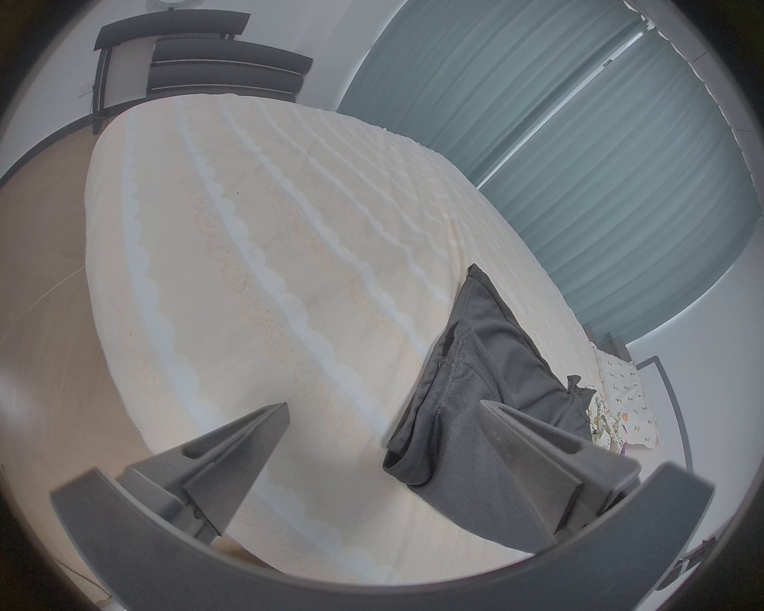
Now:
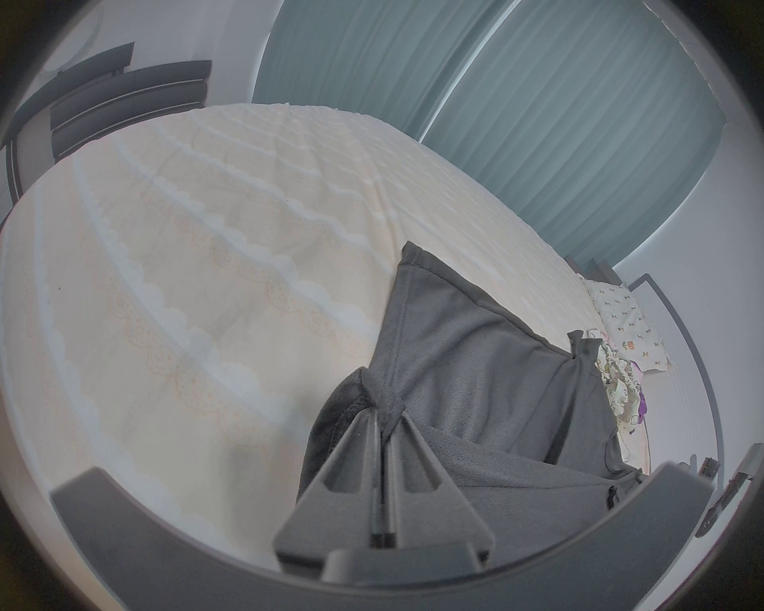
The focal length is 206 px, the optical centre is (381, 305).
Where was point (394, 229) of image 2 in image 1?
[463, 255]
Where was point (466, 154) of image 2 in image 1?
[515, 210]
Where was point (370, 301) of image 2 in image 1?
[448, 290]
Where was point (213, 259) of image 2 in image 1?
[365, 231]
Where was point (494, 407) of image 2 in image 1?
[510, 380]
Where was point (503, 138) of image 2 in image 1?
[551, 202]
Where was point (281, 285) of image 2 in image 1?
[405, 262]
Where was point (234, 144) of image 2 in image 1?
[357, 154]
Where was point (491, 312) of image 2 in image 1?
[514, 327]
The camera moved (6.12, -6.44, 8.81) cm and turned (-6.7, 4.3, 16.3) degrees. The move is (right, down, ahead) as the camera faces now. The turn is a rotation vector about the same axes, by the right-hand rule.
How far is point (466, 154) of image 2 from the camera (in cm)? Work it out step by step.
Match in image 1: (515, 210)
Lens distortion: too large to triangulate
Depth ≈ 110.0 cm
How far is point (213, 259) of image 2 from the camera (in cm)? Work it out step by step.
Match in image 1: (365, 231)
Lens distortion: too large to triangulate
Depth ≈ 12.1 cm
